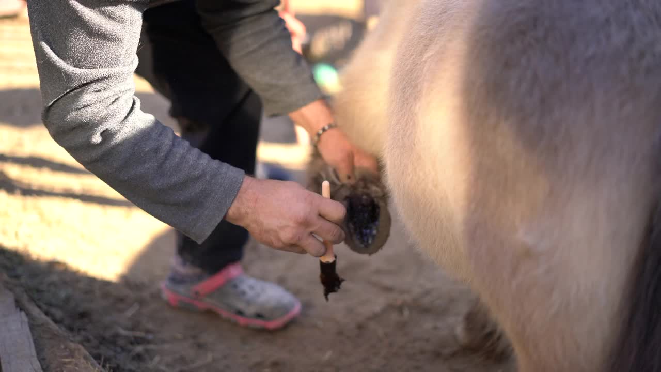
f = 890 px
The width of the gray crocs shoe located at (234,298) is 0.10 meters.
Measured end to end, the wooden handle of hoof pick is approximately 0.11 meters.
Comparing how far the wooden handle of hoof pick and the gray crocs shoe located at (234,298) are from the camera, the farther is the gray crocs shoe.
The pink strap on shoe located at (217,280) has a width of 0.02 meters.
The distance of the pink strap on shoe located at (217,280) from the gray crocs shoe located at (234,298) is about 0.04 meters.
